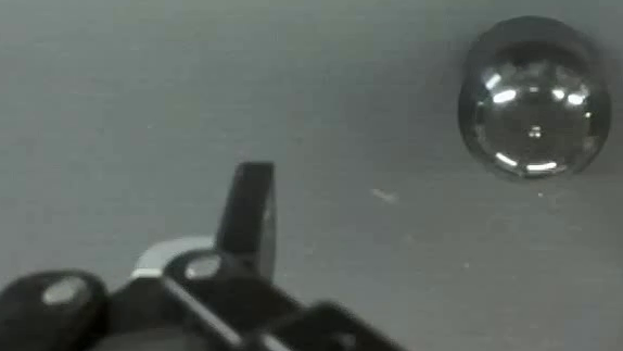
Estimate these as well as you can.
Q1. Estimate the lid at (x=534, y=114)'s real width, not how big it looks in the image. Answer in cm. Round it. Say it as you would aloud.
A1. Five centimetres.

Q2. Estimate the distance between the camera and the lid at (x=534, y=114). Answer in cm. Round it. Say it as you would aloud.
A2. Twenty-seven centimetres.

